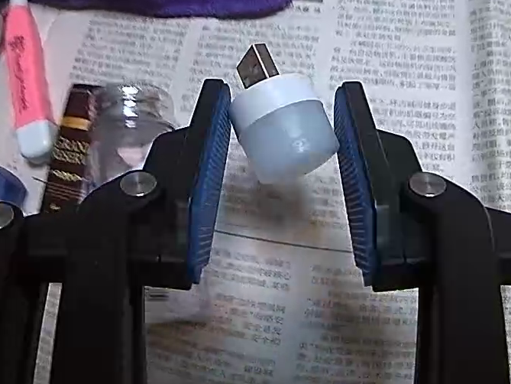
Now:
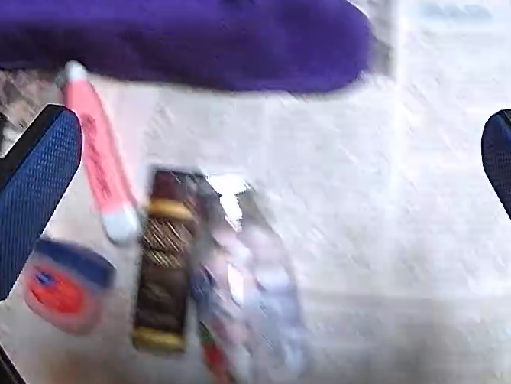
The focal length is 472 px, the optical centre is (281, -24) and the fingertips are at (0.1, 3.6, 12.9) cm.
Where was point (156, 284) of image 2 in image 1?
[57, 202]
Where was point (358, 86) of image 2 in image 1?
[288, 12]
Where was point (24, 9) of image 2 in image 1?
out of view
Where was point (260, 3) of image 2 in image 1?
out of view
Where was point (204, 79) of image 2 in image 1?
[131, 1]
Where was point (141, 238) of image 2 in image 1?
[51, 156]
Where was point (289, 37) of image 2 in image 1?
out of view
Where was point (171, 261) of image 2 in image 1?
[72, 177]
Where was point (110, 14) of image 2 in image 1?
out of view
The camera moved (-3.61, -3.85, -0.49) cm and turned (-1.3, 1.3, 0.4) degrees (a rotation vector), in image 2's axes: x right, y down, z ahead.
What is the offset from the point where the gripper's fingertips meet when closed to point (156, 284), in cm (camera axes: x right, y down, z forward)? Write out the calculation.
Same point in image 1: (57, 202)
Lens distortion: too large to triangulate
Estimated depth ≈ 14.8 cm
Right of the camera ≈ -4.8 cm
Down from the camera ≈ 11.8 cm
Offset = (right, down, depth) − fingertips = (-4.8, 11.8, 14.8) − (0.1, 3.6, 12.9) = (-4.9, 8.2, 1.9) cm
Would the fingertips close on that exact spot? no
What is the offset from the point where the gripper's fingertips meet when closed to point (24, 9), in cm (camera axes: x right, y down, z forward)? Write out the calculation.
Same point in image 1: out of view, so can't triangulate
Estimated depth ≈ 19.8 cm
Right of the camera ≈ -12.1 cm
Down from the camera ≈ 1.6 cm
Offset = (right, down, depth) − fingertips = (-12.1, 1.6, 19.8) − (0.1, 3.6, 12.9) = (-12.2, -2.0, 6.9) cm
Would the fingertips close on that exact spot? no
